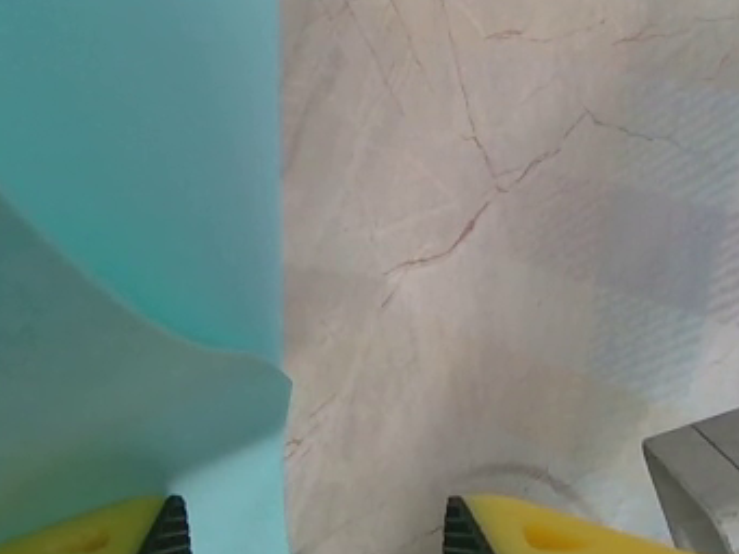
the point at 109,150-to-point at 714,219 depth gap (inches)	8
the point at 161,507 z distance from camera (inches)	3
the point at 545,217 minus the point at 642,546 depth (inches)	3
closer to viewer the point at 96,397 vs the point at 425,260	point at 96,397
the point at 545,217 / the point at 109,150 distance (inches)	4
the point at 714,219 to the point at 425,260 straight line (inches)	7
